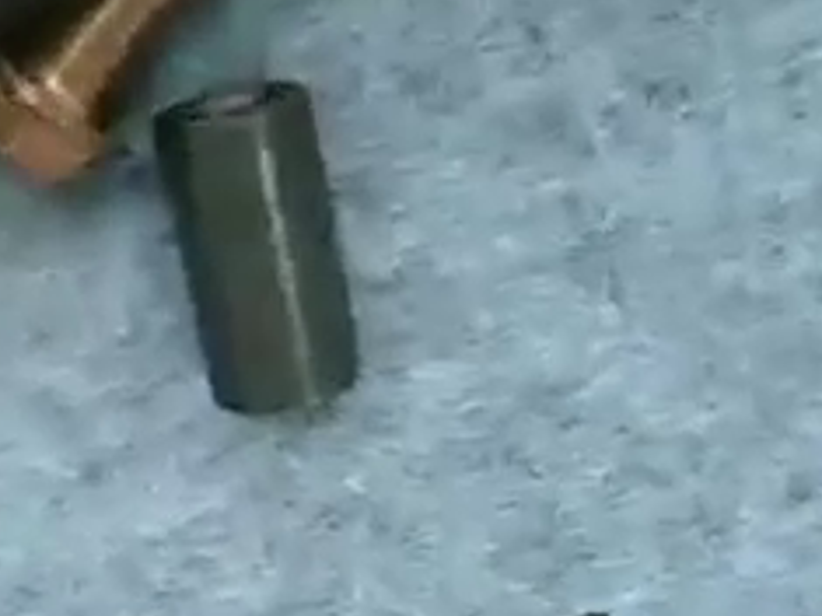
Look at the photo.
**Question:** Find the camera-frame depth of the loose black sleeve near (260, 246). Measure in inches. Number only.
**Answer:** 6.5

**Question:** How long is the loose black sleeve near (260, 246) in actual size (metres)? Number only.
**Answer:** 0.035

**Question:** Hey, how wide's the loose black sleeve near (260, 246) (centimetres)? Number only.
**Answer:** 1.7

